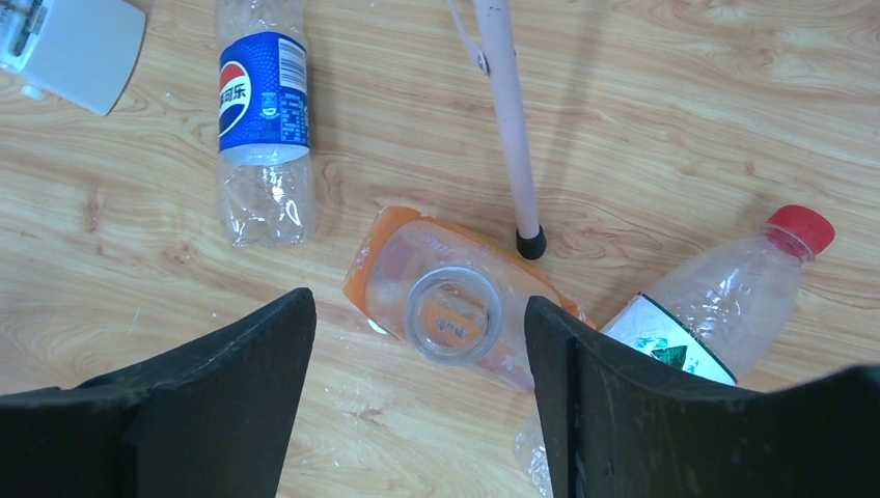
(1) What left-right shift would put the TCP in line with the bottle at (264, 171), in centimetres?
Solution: Left: 10.8 centimetres
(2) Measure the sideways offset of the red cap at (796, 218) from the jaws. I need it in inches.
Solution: Right: 8.4 inches
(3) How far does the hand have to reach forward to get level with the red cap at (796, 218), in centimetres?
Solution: 9.5 centimetres
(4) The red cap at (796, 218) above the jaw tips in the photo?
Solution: Yes
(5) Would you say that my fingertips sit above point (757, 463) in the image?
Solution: Yes
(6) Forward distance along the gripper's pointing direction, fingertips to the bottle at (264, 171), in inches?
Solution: 5.7 inches
